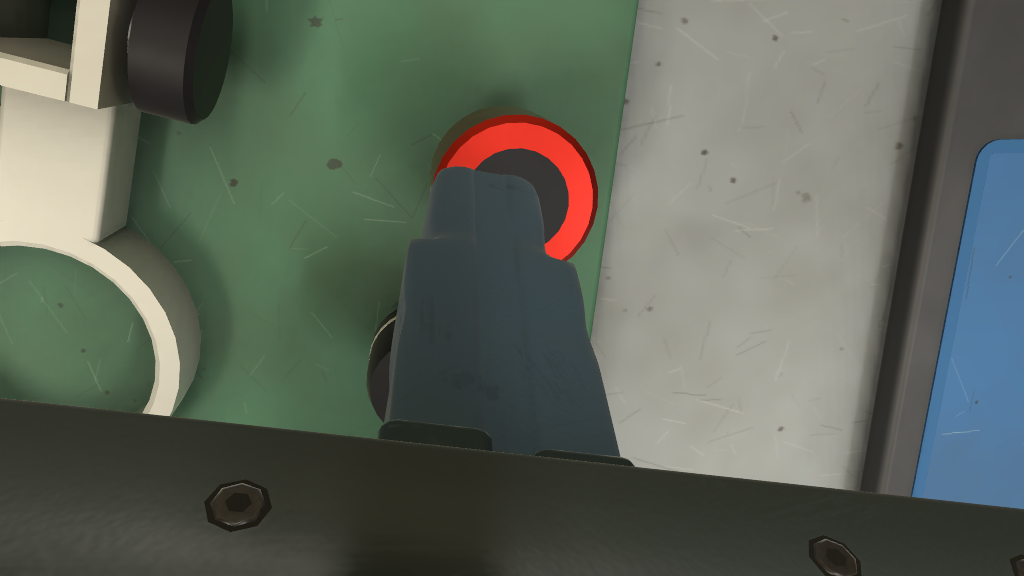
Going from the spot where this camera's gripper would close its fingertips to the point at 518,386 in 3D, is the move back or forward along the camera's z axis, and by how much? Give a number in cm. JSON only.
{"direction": "back", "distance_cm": 5.6}

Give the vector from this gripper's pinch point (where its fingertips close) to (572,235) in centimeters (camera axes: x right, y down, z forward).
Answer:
(2.4, 0.0, 6.5)

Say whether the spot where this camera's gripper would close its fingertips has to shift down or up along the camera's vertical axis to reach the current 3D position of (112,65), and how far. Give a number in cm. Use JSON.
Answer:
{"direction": "up", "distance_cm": 4.4}

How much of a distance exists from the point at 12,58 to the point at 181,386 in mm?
117

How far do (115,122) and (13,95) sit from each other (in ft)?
0.092

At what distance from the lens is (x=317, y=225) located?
0.891ft

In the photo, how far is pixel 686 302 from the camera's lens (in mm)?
305

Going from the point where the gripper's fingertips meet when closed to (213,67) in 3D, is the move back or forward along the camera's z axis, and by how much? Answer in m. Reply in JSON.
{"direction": "forward", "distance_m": 0.068}

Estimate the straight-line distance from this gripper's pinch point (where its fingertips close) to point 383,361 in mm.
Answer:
93

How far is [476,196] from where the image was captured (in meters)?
0.136

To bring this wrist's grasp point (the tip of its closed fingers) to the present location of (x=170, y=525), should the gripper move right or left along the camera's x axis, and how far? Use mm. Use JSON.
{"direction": "left", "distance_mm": 18}

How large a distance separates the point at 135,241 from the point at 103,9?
9.3 centimetres

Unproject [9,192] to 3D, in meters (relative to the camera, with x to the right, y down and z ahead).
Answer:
(-0.155, -0.029, 0.232)

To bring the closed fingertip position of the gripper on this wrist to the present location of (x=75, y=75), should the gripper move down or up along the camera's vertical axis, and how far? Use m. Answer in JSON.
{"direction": "up", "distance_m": 0.040}

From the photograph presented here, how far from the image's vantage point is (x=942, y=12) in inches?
10.80

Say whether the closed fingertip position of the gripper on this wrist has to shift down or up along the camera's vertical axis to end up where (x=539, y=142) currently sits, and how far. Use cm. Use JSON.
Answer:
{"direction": "up", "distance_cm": 2.5}

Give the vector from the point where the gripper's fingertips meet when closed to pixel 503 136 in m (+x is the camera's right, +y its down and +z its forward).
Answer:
(0.004, -0.027, 0.054)

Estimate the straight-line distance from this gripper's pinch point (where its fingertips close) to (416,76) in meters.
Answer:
0.126

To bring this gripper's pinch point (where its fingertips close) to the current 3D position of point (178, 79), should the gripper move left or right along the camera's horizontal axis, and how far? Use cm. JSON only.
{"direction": "left", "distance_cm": 8.2}

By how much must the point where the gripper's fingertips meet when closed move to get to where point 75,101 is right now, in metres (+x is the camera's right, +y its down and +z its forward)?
(-0.106, -0.033, 0.043)
